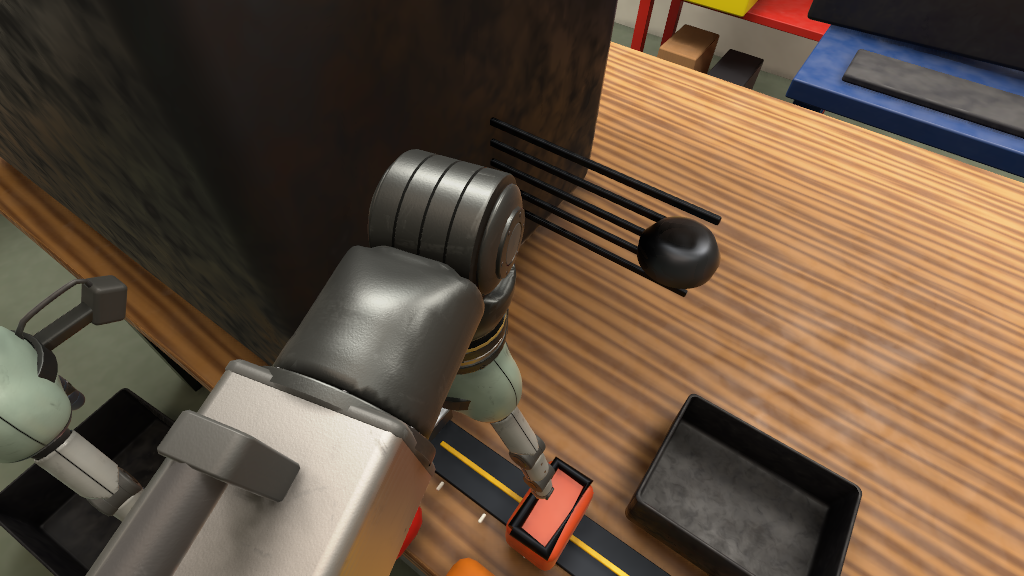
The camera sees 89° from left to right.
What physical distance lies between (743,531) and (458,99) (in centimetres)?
50.8

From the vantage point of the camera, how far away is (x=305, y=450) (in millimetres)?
166

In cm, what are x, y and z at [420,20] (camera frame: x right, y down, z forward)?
(-6.6, -19.3, 38.0)

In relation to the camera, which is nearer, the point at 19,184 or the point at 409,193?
the point at 409,193

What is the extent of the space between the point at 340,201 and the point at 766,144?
0.835m

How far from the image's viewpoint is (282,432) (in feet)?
0.556

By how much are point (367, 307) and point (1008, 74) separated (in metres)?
1.568

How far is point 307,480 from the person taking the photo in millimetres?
162

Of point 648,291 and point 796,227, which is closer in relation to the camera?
point 648,291

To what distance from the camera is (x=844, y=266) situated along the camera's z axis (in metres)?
0.774

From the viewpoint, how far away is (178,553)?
125 mm

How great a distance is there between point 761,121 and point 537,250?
0.556 m

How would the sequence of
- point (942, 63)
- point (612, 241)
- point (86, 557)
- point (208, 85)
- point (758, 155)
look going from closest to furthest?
1. point (208, 85)
2. point (612, 241)
3. point (758, 155)
4. point (942, 63)
5. point (86, 557)

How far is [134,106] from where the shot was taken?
0.307m

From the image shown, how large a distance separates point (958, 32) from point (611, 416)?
48.57 inches

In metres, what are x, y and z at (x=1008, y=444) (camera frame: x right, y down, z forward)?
(0.573, 0.181, 0.607)

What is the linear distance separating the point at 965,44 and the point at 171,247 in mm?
1554

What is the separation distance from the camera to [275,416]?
0.172m

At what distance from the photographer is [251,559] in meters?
0.151

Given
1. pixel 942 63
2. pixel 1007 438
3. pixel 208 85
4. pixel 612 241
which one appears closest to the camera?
pixel 208 85

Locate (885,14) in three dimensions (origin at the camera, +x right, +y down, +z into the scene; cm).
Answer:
(85.3, -62.5, 120.1)

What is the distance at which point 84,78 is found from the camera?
1.077ft

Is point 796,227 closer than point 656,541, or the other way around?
point 656,541
